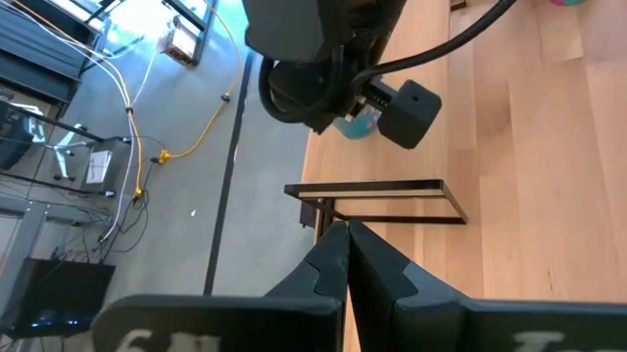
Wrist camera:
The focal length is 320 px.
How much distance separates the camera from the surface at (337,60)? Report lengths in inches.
8.7 inches.
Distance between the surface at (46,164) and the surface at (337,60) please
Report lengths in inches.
161.1 inches.
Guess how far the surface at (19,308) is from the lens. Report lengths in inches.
76.2 inches.
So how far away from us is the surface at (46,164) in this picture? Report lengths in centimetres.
322.0 centimetres.
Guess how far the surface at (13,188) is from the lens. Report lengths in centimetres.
268.8 centimetres.
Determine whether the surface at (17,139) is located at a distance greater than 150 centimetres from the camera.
Yes.
